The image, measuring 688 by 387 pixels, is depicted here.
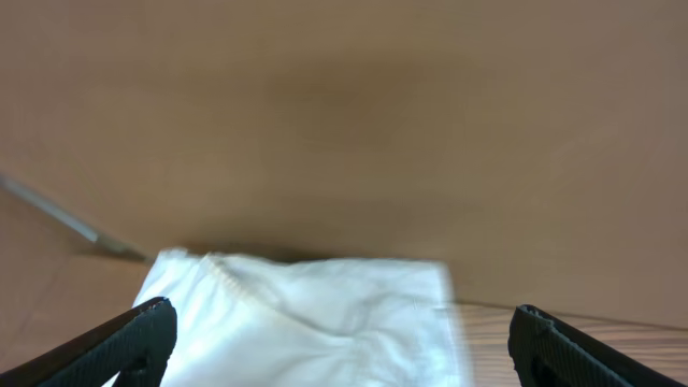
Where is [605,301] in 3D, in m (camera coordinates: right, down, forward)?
(0.243, 0.100, 0.322)

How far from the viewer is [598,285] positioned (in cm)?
29.3

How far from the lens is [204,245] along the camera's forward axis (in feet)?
1.212

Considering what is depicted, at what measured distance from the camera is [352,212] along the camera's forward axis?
25.0cm

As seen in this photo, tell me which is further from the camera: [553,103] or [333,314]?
[333,314]

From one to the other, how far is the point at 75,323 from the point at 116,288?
5.3 cm

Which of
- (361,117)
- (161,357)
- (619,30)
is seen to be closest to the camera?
(161,357)

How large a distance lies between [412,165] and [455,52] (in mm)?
73

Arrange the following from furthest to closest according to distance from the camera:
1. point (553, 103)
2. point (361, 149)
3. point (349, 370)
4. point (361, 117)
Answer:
point (349, 370)
point (361, 149)
point (361, 117)
point (553, 103)

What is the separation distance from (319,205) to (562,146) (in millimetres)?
152

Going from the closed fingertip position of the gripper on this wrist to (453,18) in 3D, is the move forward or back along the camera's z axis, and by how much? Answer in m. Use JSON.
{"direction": "forward", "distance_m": 0.024}

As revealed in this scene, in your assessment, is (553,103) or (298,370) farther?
(298,370)

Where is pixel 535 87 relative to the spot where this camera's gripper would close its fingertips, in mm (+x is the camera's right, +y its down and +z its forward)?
(76, -76, 41)

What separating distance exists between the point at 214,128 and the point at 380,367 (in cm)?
20.9

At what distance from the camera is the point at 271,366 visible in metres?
0.278

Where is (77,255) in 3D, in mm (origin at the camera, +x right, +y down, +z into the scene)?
(-353, 80, 456)

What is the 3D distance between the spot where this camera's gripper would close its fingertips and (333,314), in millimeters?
203

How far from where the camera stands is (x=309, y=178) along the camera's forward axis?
22.4 cm

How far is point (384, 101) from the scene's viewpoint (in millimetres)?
158

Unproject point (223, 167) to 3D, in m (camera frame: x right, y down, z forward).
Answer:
(-0.081, -0.018, 0.230)

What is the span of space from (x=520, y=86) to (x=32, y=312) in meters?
0.554

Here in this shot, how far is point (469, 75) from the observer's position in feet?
0.451

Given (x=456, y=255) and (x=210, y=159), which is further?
(x=456, y=255)

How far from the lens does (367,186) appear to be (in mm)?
219

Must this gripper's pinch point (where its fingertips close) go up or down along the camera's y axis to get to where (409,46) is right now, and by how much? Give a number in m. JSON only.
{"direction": "up", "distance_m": 0.090}

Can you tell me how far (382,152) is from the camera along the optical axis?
187 millimetres

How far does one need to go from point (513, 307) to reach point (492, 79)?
1.057 feet
